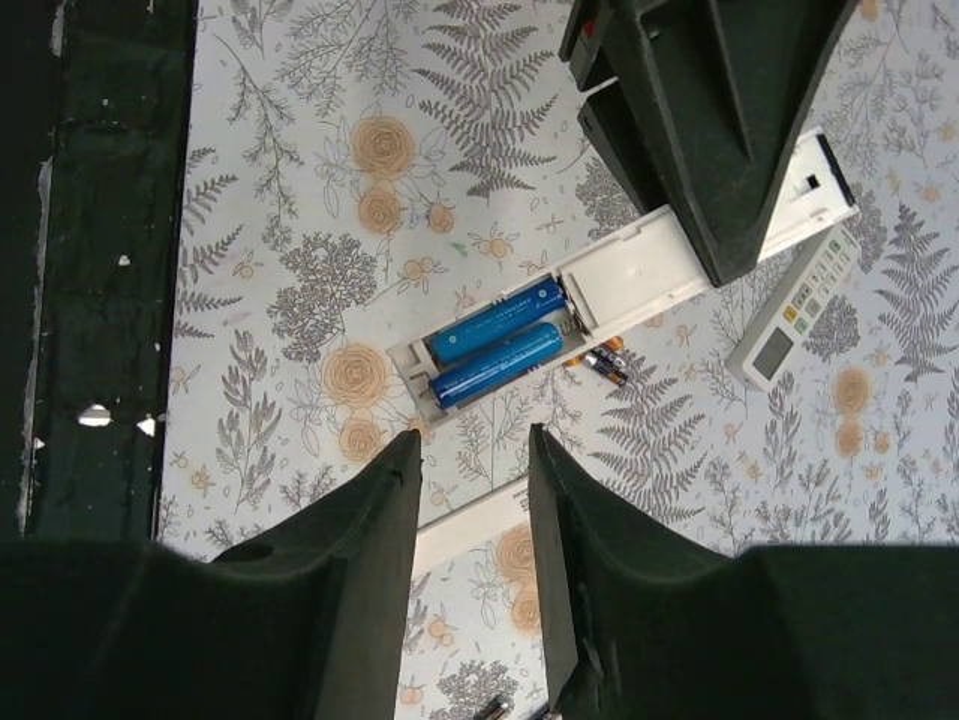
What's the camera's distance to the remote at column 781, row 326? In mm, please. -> 447
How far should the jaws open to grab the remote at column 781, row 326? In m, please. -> 0.039
